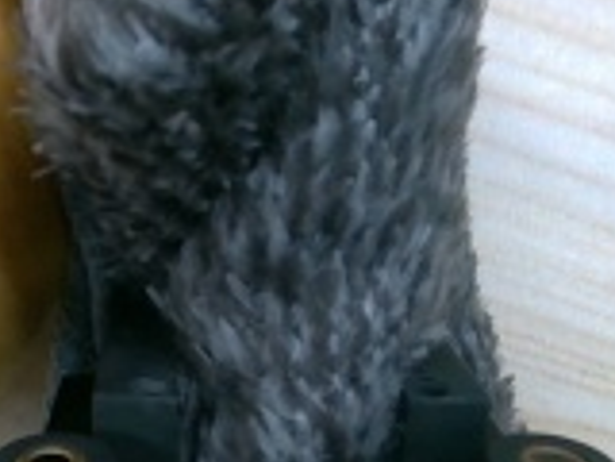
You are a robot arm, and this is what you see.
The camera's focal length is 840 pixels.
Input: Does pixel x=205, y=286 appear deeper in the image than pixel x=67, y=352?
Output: No.
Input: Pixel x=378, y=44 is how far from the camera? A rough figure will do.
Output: 8 cm.
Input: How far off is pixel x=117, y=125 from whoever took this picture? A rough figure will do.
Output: 7 cm.
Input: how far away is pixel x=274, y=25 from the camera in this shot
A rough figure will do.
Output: 7 cm.
